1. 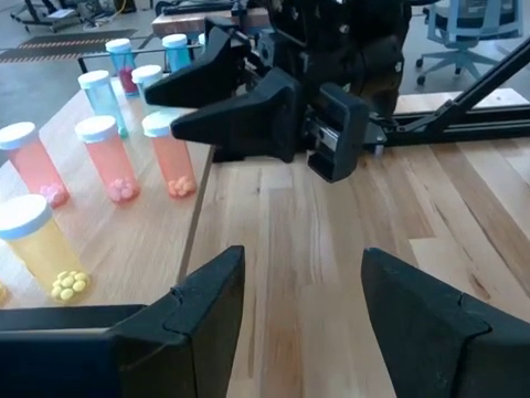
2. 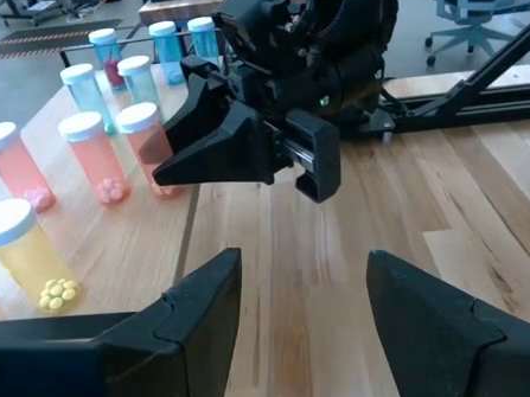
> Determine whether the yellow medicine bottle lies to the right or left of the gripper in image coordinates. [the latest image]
left
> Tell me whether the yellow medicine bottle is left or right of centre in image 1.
left
